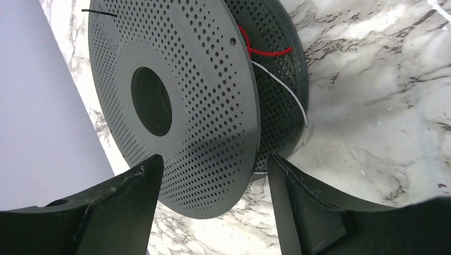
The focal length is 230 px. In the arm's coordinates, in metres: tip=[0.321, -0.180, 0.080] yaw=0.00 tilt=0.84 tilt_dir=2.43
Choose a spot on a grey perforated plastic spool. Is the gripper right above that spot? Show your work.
Grey perforated plastic spool: pixel (171, 36)
Going straight down, the gripper lands at: (216, 159)
Gap right in the picture ≈ -0.030 m
Gap up in the picture ≈ 0.074 m
Picture right, in the arm's axes = (cos(yaw), sin(yaw)) = (cos(0.00), sin(0.00)) = (1.000, 0.000)
Picture up, in the arm's axes = (-sin(yaw), cos(yaw)) = (0.000, 1.000)
Move = gap right * picture right + gap up * picture up = -0.030 * (1.000, 0.000) + 0.074 * (0.000, 1.000) = (-0.030, 0.074) m
Goal = tip + move = (0.321, -0.180) + (-0.030, 0.074) = (0.291, -0.106) m
Length of the move = sqrt((-0.030)^2 + 0.074^2) = 0.080 m
Lined up (within 0.02 m)? 0.080 >= 0.02, so no
